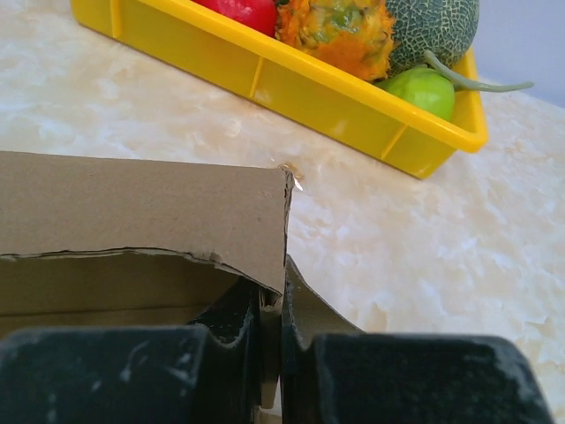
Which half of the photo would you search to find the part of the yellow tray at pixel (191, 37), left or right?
Left.
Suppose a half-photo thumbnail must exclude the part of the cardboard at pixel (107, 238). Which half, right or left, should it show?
Right.
